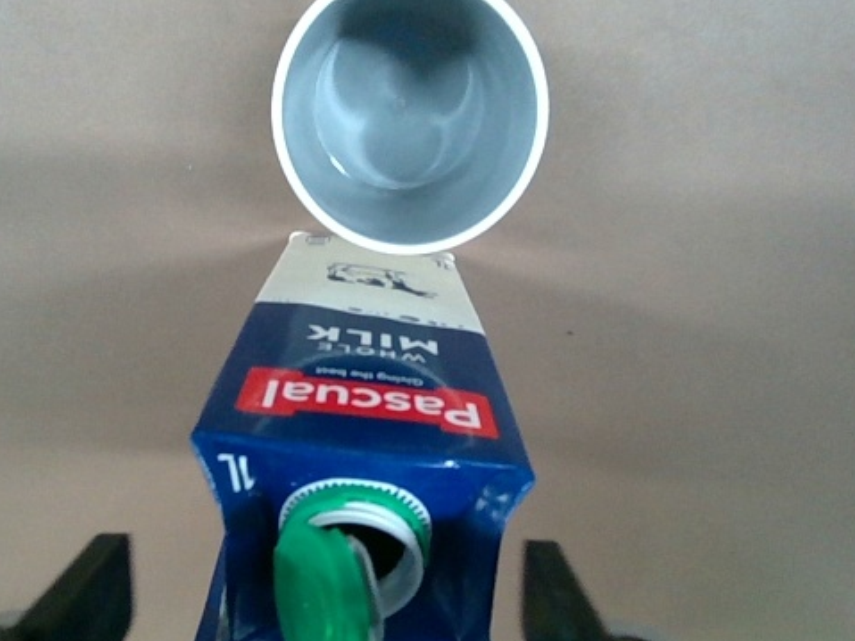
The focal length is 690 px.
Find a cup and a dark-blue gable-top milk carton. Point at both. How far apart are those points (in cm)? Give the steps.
Cup: pixel (411, 88), depth ≈ 28.3 cm
Dark-blue gable-top milk carton: pixel (359, 449), depth ≈ 13.3 cm
Difference across the image ≈ 12.1 cm
Depth difference = 28.3 - 13.3 = 15.0 cm
Distance = √(difference across the image² + depth difference²) = √(12.1² + 15.0²) = 19.3 cm
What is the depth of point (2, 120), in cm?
29.4
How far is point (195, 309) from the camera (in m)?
0.32
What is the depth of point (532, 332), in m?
0.32
